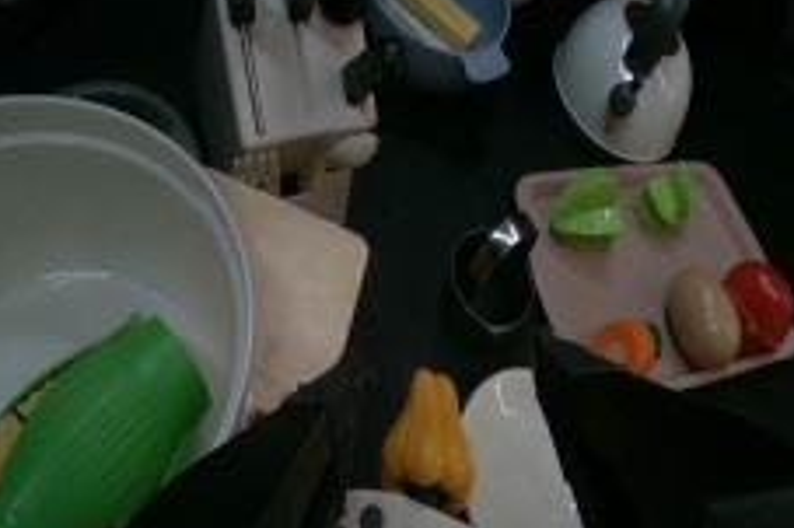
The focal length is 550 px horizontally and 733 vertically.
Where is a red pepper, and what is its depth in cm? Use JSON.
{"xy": [760, 302], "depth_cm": 39.9}
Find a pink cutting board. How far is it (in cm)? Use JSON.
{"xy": [550, 281], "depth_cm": 40.3}
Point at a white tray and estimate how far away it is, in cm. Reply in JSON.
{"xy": [519, 480], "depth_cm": 33.3}
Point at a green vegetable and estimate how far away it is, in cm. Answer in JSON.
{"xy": [89, 428], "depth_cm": 20.1}
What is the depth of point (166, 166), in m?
0.254
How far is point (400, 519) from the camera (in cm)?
26.9
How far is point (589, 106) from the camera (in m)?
0.460
